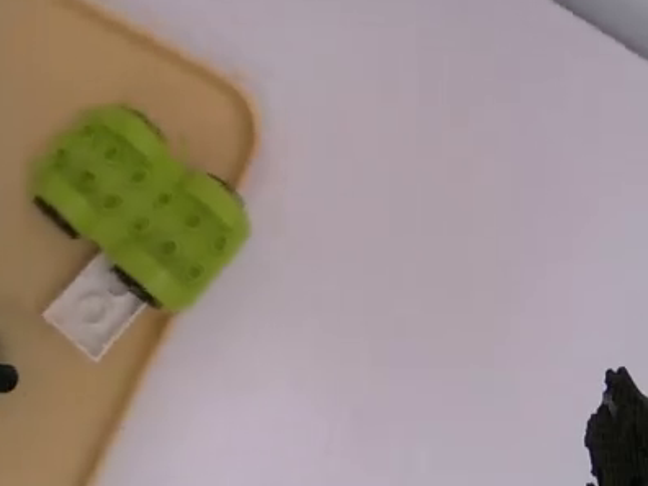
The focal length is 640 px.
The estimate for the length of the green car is 9.8 cm.
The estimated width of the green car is 5.2 cm.
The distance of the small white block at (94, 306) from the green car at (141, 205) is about 5.3 cm.
